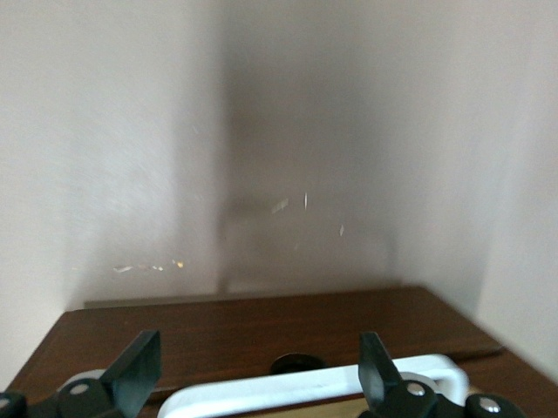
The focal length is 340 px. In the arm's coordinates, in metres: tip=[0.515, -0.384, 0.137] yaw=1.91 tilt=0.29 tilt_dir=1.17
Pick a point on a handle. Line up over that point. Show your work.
Handle: pixel (305, 390)
Going straight down, the gripper lands at: (234, 238)
Offset right in the picture ≈ 0.022 m
Offset up in the picture ≈ -0.033 m
Picture right, in the arm's axes = (cos(yaw), sin(yaw)) = (cos(1.91), sin(1.91)) = (-0.333, 0.943)
Picture up, in the arm's axes = (-sin(yaw), cos(yaw)) = (-0.943, -0.333)
Move = offset right · picture right + offset up · picture up = 0.022 · (-0.333, 0.943) + (-0.033) · (-0.943, -0.333) = (0.024, 0.032) m
Target = tip + move = (0.515, -0.384) + (0.024, 0.032) = (0.539, -0.352) m
Length of the move = √(0.024² + 0.032²) = 0.040 m
Lined up before moving (within 0.02 m)? 0.040 ≥ 0.02, so no
